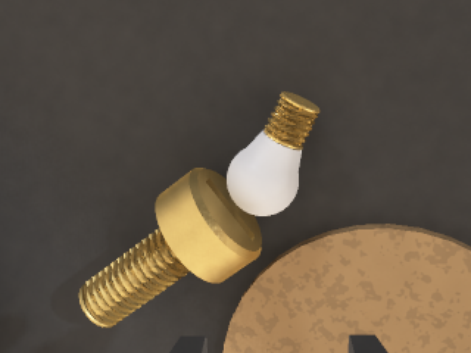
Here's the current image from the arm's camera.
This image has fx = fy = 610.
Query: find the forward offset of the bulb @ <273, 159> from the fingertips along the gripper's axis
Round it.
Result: 7 centimeters
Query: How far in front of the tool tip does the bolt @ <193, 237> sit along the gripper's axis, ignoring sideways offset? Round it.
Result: 5 centimeters
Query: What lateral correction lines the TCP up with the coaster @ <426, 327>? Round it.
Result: right: 4 centimeters
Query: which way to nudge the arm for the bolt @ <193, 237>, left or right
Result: left
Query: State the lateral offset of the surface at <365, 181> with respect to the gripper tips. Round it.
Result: right: 3 centimeters
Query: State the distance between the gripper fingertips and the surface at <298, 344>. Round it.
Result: 9 centimeters
